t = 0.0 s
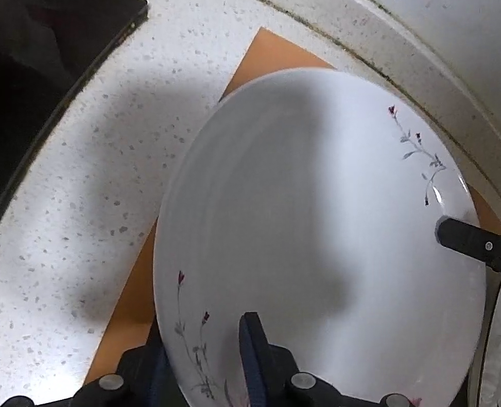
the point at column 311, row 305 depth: 17.7 cm
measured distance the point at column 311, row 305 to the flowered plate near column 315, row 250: 3.3 cm
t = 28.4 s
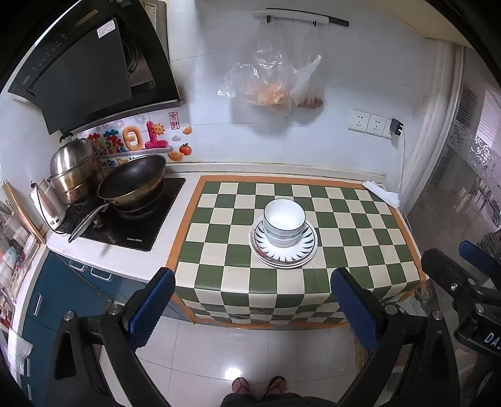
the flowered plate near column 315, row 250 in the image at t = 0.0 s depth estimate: 18.5 cm
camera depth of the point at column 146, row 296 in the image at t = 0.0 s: 16.1 cm
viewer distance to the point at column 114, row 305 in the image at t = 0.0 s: 15.6 cm
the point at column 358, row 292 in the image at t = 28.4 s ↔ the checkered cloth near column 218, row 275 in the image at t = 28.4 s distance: 48.9 cm
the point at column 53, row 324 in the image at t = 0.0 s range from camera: 14.1 cm
